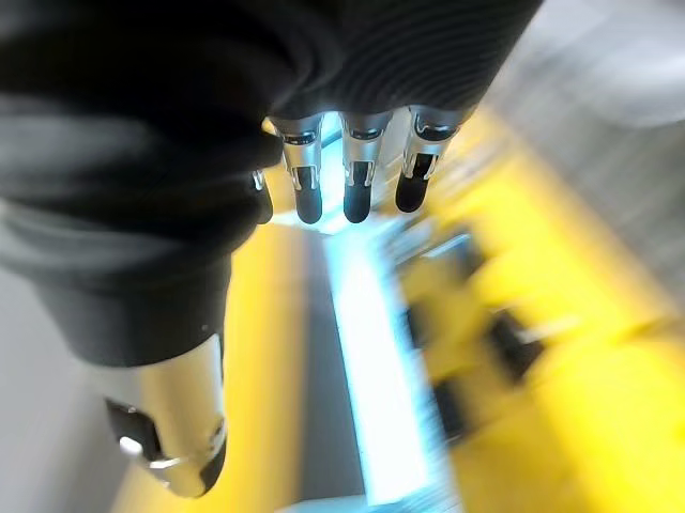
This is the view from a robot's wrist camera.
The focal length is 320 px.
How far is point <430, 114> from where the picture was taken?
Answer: Around 10.9 centimeters.
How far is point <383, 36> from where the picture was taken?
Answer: Around 6.2 centimeters.
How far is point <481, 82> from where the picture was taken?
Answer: Around 8.2 centimeters.
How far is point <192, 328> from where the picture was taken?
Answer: Around 7.6 centimeters.
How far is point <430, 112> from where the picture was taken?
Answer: Around 10.5 centimeters.
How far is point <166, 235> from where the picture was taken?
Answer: Around 5.8 centimeters.
